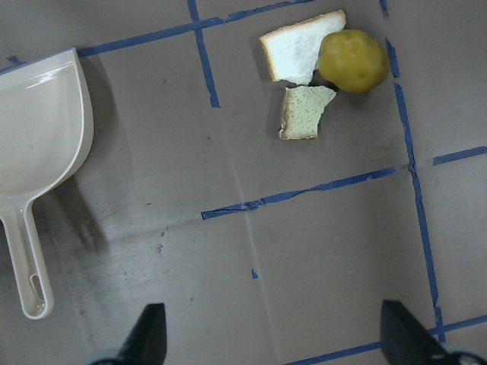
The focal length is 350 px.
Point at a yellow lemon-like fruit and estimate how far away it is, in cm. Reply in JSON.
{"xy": [351, 61], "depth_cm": 40.5}
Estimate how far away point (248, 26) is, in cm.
44.8
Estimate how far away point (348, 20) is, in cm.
45.1
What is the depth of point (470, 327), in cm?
50.1
